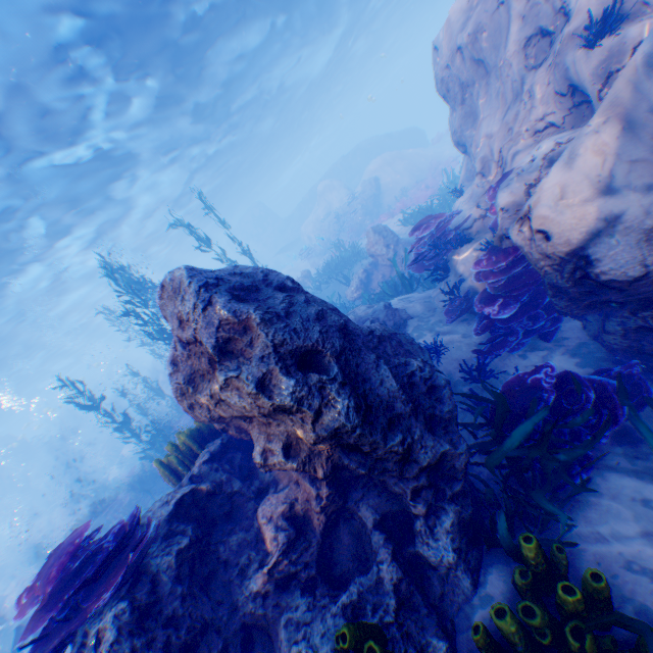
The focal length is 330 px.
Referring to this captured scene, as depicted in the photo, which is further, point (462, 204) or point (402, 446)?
point (462, 204)

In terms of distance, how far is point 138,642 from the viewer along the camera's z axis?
2998mm

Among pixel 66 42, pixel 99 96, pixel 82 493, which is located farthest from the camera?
pixel 82 493

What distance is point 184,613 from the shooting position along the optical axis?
3375 millimetres

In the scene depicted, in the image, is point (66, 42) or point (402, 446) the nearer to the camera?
point (402, 446)

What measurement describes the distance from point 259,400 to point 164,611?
2.42 m

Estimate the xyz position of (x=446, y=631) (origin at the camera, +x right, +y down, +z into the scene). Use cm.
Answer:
(111, 282, 303)

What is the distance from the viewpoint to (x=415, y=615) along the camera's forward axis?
3.06 metres

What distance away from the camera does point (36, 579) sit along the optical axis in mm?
3527

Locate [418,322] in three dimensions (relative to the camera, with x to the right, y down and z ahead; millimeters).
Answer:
(2074, -80, 7332)

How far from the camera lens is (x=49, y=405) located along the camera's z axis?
6775 centimetres

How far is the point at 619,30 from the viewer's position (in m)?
4.81

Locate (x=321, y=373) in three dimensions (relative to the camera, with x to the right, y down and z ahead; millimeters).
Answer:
(-50, 513, 3531)

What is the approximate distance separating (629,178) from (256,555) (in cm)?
604

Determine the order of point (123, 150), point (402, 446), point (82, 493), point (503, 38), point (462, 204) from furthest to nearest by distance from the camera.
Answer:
1. point (82, 493)
2. point (123, 150)
3. point (462, 204)
4. point (503, 38)
5. point (402, 446)

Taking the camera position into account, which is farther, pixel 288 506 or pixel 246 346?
pixel 288 506

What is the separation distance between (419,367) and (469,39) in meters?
8.35

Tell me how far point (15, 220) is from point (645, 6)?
68.4 ft

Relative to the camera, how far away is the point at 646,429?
3.57 m

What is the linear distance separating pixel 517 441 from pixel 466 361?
287cm

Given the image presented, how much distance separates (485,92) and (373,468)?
356 inches

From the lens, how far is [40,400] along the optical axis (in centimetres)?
5484

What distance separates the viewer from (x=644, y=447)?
389cm
